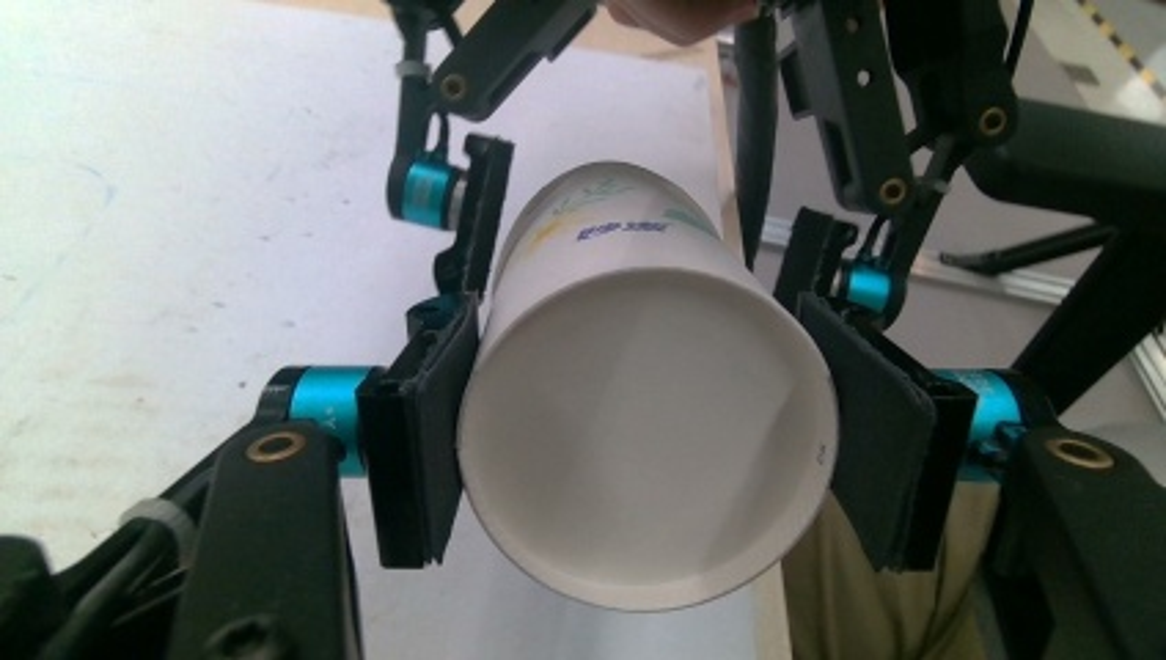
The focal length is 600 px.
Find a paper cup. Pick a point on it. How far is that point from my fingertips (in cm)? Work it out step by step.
Where the fingertips would meet: at (637, 362), depth ≈ 11.2 cm
Paper cup: at (650, 430), depth ≈ 8.4 cm
Ahead = object depth − fingertip depth = 8.4 − 11.2 = -2.8 cm
Right of the fingertips ≈ -0.1 cm
Down from the fingertips ≈ 0.8 cm
Total distance = √(ahead² + right² + down²) = √((-2.8)² + (-0.1)² + 0.8²) = 2.9 cm
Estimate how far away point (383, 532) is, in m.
0.080
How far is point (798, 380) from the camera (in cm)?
8.2
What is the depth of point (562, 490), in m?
0.085
